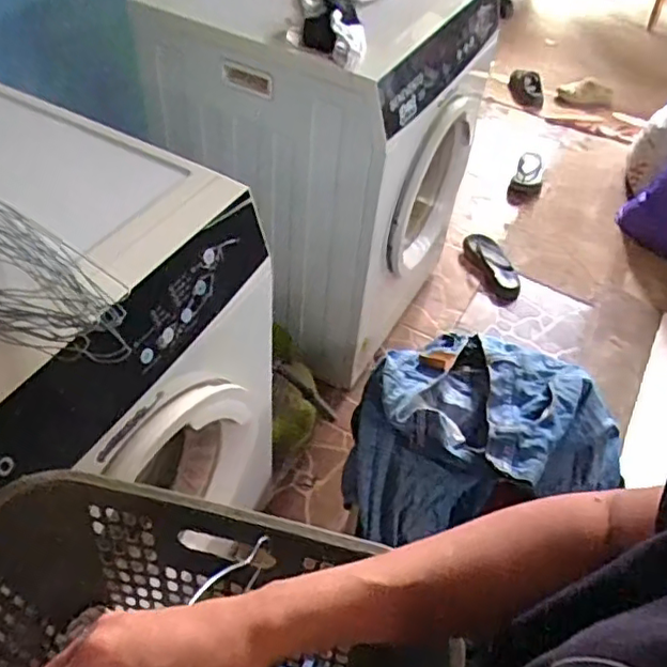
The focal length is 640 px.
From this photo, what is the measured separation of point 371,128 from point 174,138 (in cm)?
54.2

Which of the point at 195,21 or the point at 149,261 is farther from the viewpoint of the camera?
the point at 195,21

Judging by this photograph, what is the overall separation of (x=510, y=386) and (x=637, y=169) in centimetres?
139.5

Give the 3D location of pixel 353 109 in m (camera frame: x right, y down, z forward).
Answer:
(0.035, -0.394, 1.119)

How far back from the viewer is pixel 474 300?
6.112ft

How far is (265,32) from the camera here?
45.66 inches

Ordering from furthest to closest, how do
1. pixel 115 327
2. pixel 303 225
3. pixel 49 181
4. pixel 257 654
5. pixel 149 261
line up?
pixel 303 225
pixel 49 181
pixel 149 261
pixel 115 327
pixel 257 654

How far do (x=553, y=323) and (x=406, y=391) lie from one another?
3.019 ft

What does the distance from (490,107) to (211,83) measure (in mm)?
1773

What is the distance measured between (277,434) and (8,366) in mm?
824

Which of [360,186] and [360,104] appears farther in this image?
[360,186]

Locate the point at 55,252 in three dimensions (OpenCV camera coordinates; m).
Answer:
(-0.293, -0.085, 0.670)

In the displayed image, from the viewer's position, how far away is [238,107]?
1258mm

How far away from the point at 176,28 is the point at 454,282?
3.395 feet

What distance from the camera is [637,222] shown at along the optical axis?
7.003 feet

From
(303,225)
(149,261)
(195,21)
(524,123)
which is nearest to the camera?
(149,261)

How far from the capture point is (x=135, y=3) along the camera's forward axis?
4.172ft

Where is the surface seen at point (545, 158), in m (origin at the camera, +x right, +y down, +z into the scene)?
(0.781, -0.644, 2.356)

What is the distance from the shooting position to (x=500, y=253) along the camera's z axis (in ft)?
6.450

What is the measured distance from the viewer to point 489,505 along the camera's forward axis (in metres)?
1.064

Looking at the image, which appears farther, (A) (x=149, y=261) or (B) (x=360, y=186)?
(B) (x=360, y=186)

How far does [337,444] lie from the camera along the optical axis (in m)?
1.511

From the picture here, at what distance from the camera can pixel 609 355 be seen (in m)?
1.752
